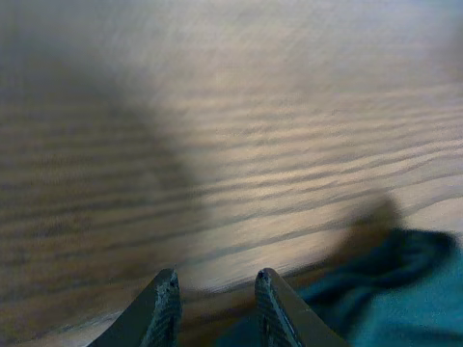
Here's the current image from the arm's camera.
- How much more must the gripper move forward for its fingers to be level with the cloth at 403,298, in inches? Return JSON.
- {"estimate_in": 1.0}
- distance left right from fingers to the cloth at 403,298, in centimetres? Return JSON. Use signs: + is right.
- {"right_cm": 8.1}
